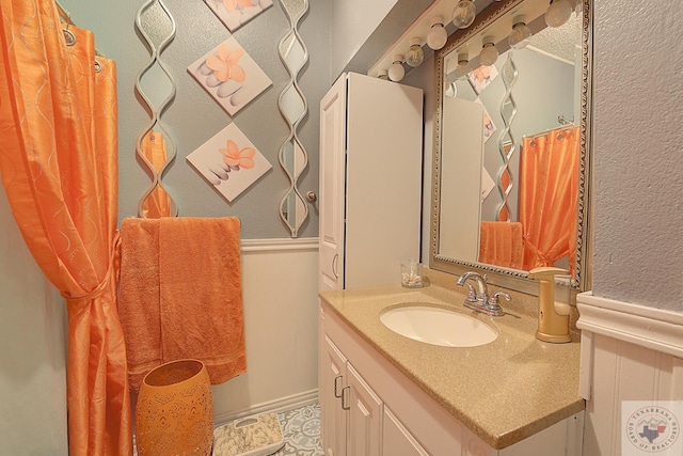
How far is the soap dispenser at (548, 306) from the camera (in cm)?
71.9
